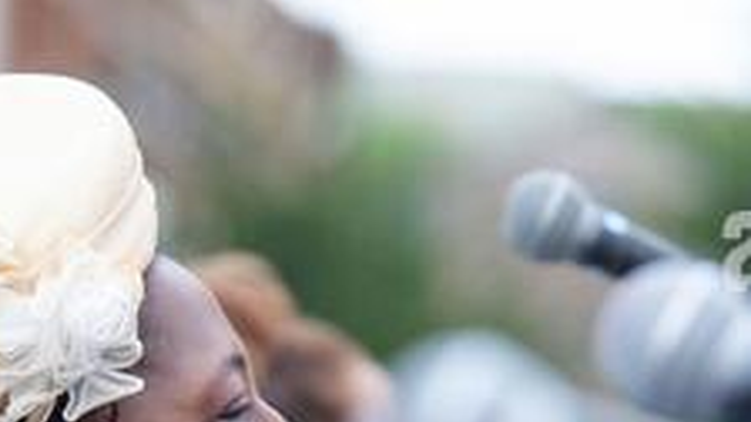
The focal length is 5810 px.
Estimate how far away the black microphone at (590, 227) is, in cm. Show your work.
Opposite edges: (525, 173), (662, 262)
True size across the line of sight ~ 11.8 cm
Size in the image = sqrt((662 - 525)**2 + (262 - 173)**2) = 163 px
Distance = focal length * true size / size in the image = 5810 * 11.8 / 163 = 420.6 cm
